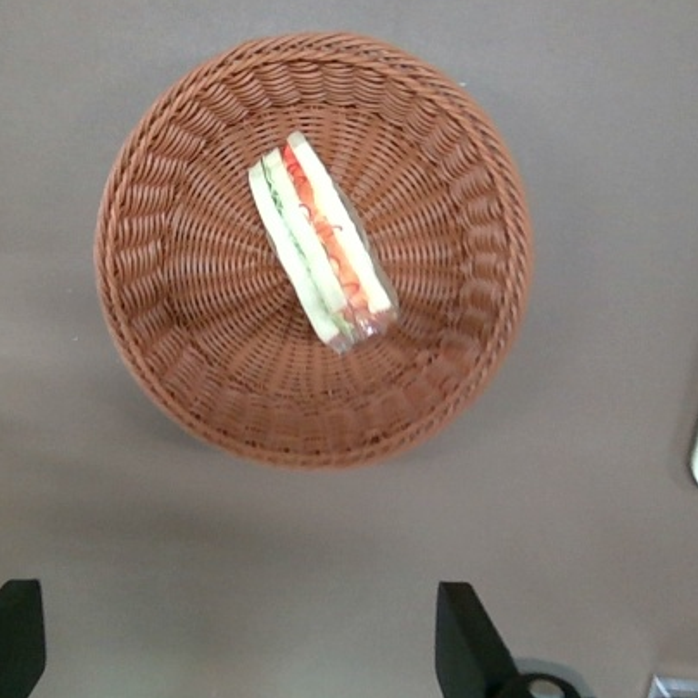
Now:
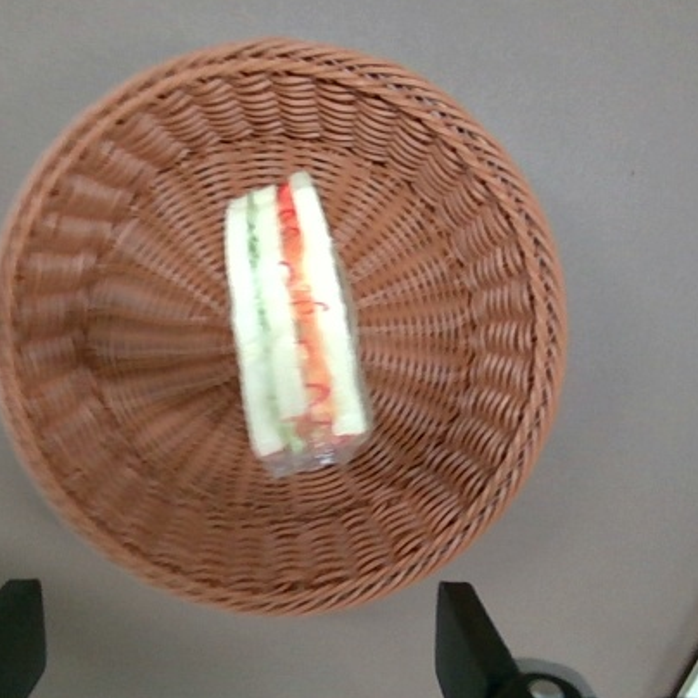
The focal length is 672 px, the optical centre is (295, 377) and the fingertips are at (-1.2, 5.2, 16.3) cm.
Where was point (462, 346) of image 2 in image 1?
[452, 226]
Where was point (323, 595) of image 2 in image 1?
[398, 438]
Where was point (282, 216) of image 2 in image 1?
[290, 170]
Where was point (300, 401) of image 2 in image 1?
[341, 297]
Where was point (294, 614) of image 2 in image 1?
[380, 459]
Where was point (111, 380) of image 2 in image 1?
[199, 329]
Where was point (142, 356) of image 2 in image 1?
[217, 304]
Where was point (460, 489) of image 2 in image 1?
[478, 334]
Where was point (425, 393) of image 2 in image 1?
[434, 269]
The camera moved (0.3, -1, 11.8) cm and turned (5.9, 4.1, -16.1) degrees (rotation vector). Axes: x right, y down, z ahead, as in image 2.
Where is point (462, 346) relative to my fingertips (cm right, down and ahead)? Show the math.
Match in image 1: (452, 226)
Lens distortion: small
Without the rotation = (452, 226) rotated by (-5.9, -4.1, 16.1) degrees = (426, 339)
Parallax in x = 426 - 462 = -36 px
Pixels from centre = 426 - 295 = 131 px
Depth = (focal length * move right - pixels from centre * move ahead) / parallax = (672 * 0.3 - 131 * 11.8) / (-36) = (201.6 - 1545.8) / (-36) = -1344.2 / (-36) = 37.3 cm
Right of the camera = (x - centre x) * depth / focal length = (462 - 295) * 37.3 / 672 = 9.3 cm
Down from the camera = (y - centre y) * depth / focal length = (346 - 377) * 37.3 / 672 = -1.7 cm
Offset = (right, down, depth) - fingertips = (9.3, -1.7, 37.3) - (-1.2, 5.2, 16.3) = (10.5, -6.9, 21.0) cm
If I closed now, would that point be between the fingertips? no
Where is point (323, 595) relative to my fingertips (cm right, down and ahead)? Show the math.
Match in image 1: (398, 438)
Lens distortion: small
Without the rotation = (398, 438) rotated by (-5.9, -4.1, 16.1) degrees = (320, 527)
Parallax in y = 527 - 595 = -68 px
Pixels from centre = 527 - 377 = 150 px
Depth = (focal length * move down - pixels from centre * move ahead) / parallax = (672 * (-1) - 150 * 11.8) / (-68) = (-672 - 1770) / (-68) = -2442 / (-68) = 35.9 cm
Right of the camera = (x - centre x) * depth / focal length = (323 - 295) * 35.9 / 672 = 1.5 cm
Down from the camera = (y - centre y) * depth / focal length = (595 - 377) * 35.9 / 672 = 11.6 cm
Offset = (right, down, depth) - fingertips = (1.5, 11.6, 35.9) - (-1.2, 5.2, 16.3) = (2.7, 6.4, 19.6) cm
If I closed now, would that point be between the fingertips? no
